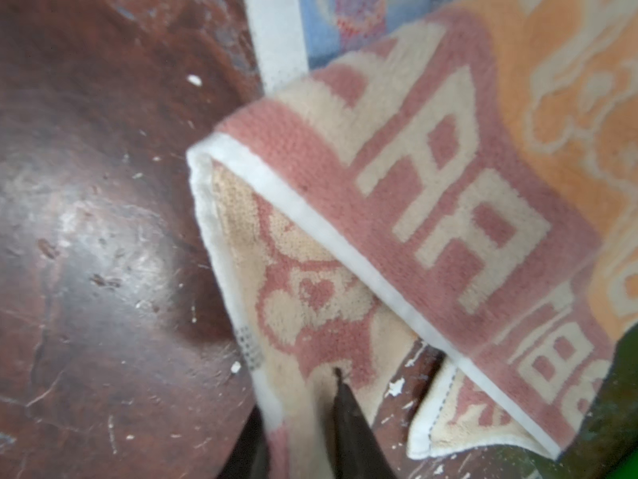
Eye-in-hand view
1. I'd like the distance from the camera to the table at (54, 208). [centimeters]
7.5
2. distance camera pixel (71, 437)
[centimeters]
9.6
3. Is it pixel (308, 186) or pixel (388, 363) that's farther from the camera?
pixel (388, 363)
4. Is the camera closer to the towel at (447, 187) than to pixel (300, 202)?
No
5. Compute the depth of pixel (467, 331) in camera coordinates. [centimeters]
11.7
6. Taking depth into account, what's the distance between the table at (54, 208) and the towel at (447, 187) in centimeters?
12.6
7. I'd like the distance from the camera to pixel (363, 314). [centimeters]
10.6
8. From where this photo was taken, how far away is pixel (555, 281) in centimeters?
12.2
